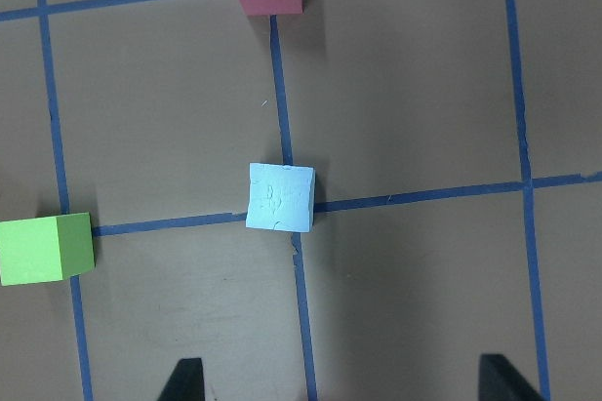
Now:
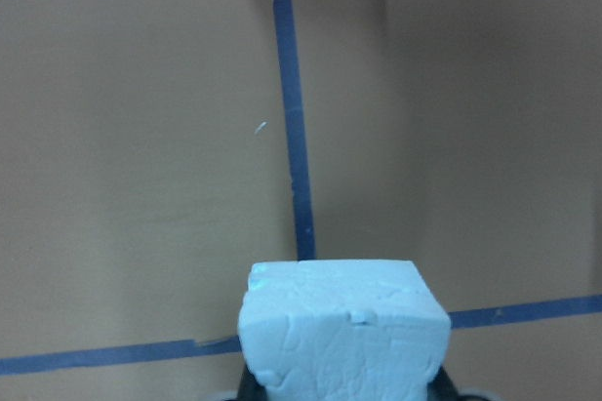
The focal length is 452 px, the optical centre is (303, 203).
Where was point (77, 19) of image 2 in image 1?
[175, 52]
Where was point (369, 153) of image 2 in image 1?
[319, 115]
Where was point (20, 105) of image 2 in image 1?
[147, 94]
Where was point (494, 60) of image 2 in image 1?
[381, 67]
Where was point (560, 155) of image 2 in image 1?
[417, 115]
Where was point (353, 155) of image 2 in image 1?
[311, 116]
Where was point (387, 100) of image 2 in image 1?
[328, 88]
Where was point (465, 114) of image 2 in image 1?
[367, 95]
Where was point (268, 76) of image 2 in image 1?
[268, 78]
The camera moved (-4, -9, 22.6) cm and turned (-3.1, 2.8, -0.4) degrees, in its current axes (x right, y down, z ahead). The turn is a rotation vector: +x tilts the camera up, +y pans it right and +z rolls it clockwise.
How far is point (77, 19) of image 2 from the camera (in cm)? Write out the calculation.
Match in image 1: (175, 52)
Lens distortion: small
Without the rotation = (175, 52) rotated by (3.1, -2.8, 0.4) degrees = (149, 21)
Parallax in x = 149 - 77 = 72 px
Pixels from centre = 149 - 303 = -154 px
Depth = (focal length * move right - pixels from centre * move ahead) / parallax = (452 * (-4) - (-154) * 22.6) / 72 = (-1808 - (-3480.4)) / 72 = 1672.4 / 72 = 23.2 cm
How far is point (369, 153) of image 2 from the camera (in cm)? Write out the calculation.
Match in image 1: (319, 115)
Lens distortion: small
Without the rotation = (319, 115) rotated by (3.1, -2.8, 0.4) degrees = (298, 89)
Parallax in x = 298 - 369 = -71 px
Pixels from centre = 298 - 303 = -5 px
Depth = (focal length * move right - pixels from centre * move ahead) / parallax = (452 * (-4) - (-5) * 22.6) / (-71) = (-1808 - (-113)) / (-71) = -1695 / (-71) = 23.9 cm
